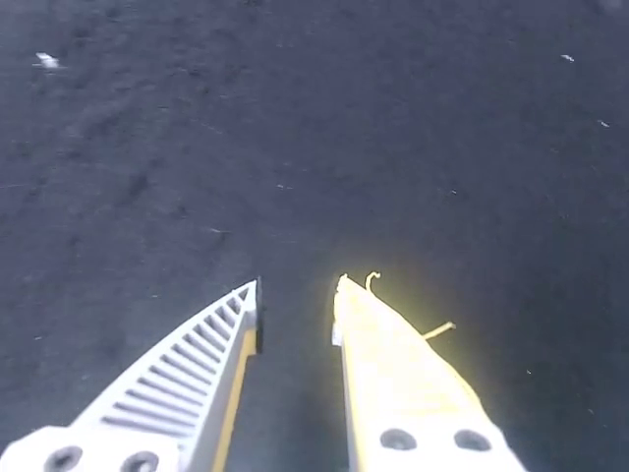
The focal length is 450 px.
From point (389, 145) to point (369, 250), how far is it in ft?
0.168

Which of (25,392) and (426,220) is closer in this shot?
(25,392)

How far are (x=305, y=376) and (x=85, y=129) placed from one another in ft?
0.459

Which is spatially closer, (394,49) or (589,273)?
(589,273)

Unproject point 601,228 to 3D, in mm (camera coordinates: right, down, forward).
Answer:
(123, 0, 184)

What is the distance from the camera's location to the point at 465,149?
0.198m

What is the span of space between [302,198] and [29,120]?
0.409 feet

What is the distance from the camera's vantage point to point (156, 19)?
0.731ft

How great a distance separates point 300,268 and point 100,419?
103 millimetres

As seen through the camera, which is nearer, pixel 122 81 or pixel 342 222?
pixel 342 222

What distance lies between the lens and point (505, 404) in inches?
6.18

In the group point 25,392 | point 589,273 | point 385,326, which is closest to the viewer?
point 385,326

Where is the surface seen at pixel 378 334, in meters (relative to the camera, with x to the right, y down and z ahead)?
(0.018, 0.025, 0.106)

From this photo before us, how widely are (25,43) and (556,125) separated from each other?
252mm

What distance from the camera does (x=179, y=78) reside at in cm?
20.8

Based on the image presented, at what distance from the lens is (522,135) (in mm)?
202

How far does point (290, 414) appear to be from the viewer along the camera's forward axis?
0.154m

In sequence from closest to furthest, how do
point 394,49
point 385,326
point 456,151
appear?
point 385,326 < point 456,151 < point 394,49

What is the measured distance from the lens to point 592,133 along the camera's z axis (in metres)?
0.203

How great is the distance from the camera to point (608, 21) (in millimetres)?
233

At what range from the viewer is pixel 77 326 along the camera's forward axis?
163mm

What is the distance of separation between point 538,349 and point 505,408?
0.025 metres

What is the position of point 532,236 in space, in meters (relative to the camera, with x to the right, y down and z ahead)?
(0.093, 0.003, 0.182)
